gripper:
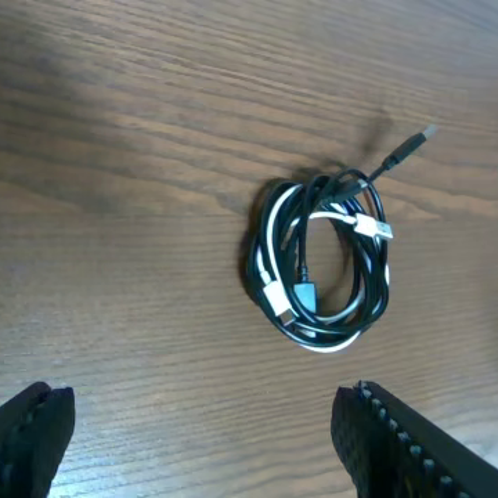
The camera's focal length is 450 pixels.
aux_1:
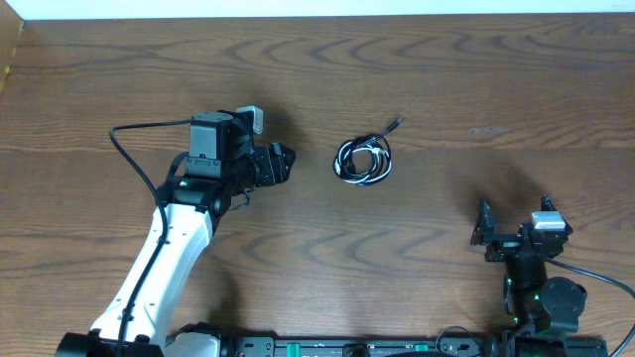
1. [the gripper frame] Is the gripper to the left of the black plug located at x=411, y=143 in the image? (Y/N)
Y
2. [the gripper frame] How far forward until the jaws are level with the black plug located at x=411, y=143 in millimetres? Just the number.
234
